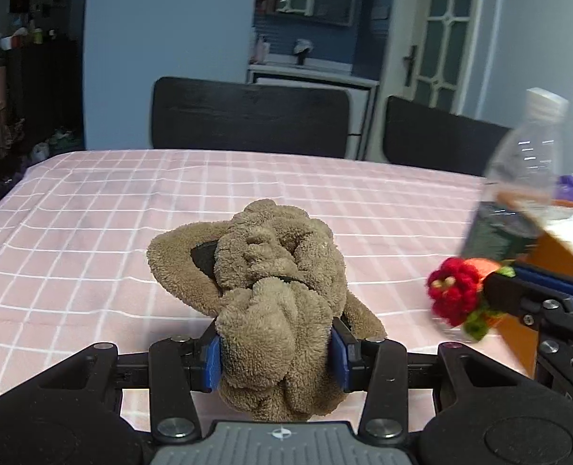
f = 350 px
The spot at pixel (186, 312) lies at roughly 28 centimeters from the camera.
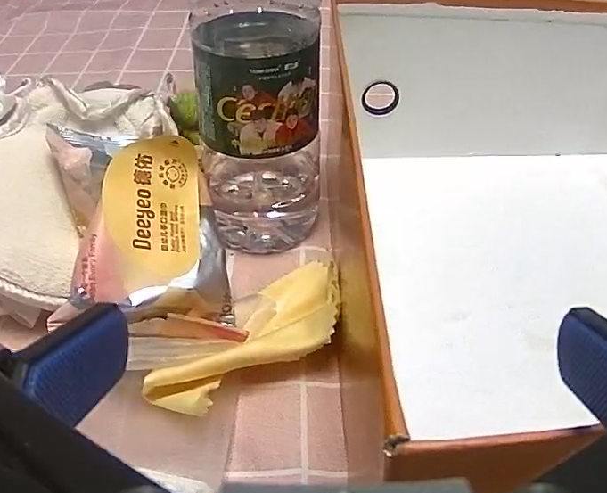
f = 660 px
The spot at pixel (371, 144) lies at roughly 42 centimeters from the camera.
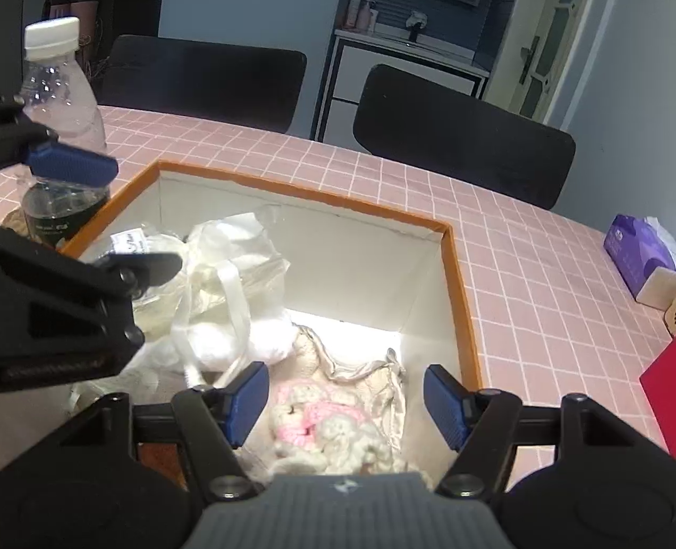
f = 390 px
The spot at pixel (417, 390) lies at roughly 25 centimeters from the camera.
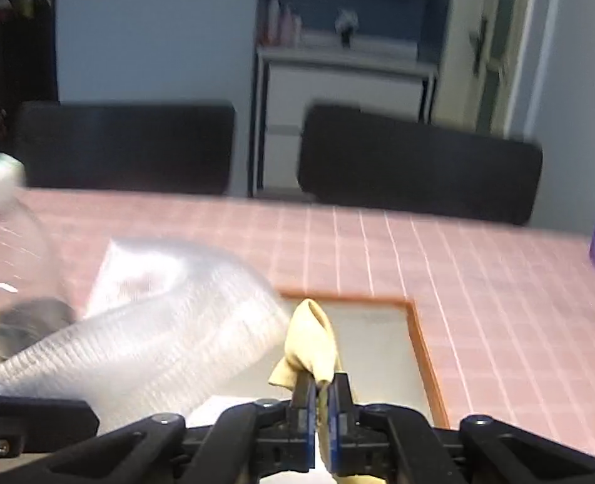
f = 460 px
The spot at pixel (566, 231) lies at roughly 88 centimeters from the camera.
